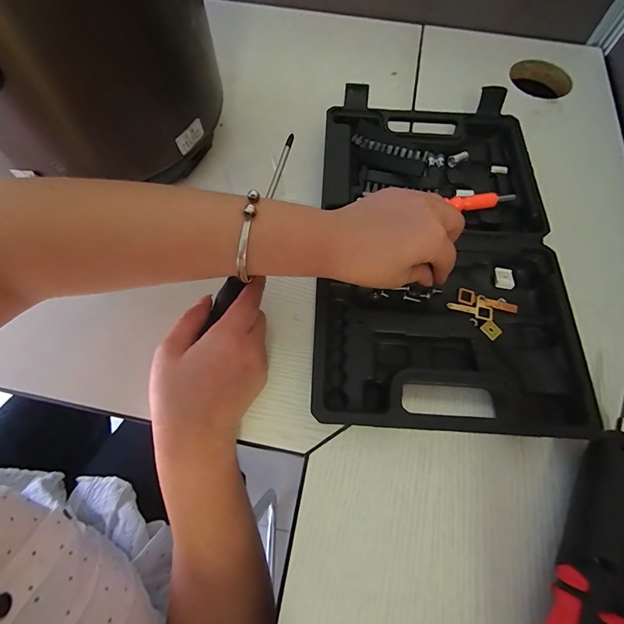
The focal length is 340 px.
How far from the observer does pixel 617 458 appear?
0.765 feet

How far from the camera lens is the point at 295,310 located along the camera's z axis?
1.021 ft

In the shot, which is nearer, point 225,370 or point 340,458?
point 225,370

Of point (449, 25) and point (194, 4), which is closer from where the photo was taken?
point (194, 4)

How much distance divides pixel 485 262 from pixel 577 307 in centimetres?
10.4

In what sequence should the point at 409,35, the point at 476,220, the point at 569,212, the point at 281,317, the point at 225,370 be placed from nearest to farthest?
the point at 225,370 < the point at 281,317 < the point at 476,220 < the point at 569,212 < the point at 409,35

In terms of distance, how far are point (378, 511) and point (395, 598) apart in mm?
51

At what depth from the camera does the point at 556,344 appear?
28.0cm

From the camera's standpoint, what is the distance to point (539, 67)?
1.542 feet

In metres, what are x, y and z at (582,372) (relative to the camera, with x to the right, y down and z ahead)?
(0.210, 0.047, 0.264)

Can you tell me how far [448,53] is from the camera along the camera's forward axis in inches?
18.48

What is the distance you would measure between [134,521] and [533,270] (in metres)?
0.511

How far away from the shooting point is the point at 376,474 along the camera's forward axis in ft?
0.837

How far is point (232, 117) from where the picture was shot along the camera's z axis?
0.415 m

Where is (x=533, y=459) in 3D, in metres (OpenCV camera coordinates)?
(0.170, 0.113, 0.261)

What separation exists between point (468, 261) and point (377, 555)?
24.4 centimetres

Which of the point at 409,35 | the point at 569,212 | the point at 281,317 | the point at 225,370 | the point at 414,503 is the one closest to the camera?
the point at 225,370

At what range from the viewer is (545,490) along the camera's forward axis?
0.830ft

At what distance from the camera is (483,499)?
0.821 feet

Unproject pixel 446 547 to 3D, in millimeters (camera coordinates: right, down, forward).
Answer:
(94, 165, 238)

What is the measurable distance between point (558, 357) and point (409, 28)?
0.503 meters

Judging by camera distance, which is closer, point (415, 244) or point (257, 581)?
point (415, 244)

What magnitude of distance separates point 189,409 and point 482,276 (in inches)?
10.60
